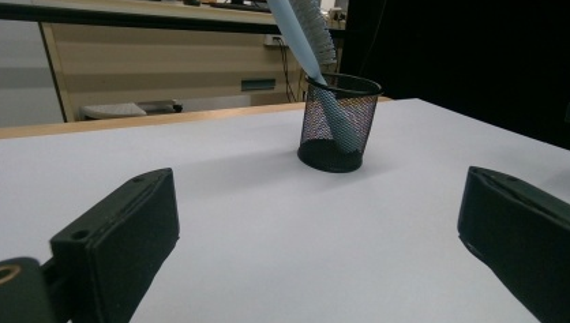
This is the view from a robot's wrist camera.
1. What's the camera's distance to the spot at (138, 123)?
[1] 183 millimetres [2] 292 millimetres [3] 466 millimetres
[3]
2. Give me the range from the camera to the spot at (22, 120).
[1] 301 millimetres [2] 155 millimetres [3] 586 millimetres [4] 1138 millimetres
[4]
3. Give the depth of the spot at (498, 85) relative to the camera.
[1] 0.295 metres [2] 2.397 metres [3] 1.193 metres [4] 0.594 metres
[3]
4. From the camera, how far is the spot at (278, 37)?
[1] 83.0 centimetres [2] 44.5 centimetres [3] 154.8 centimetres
[3]
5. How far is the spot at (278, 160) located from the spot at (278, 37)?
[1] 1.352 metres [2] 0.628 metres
[1]
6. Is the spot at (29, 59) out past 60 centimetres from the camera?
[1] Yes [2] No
[1]
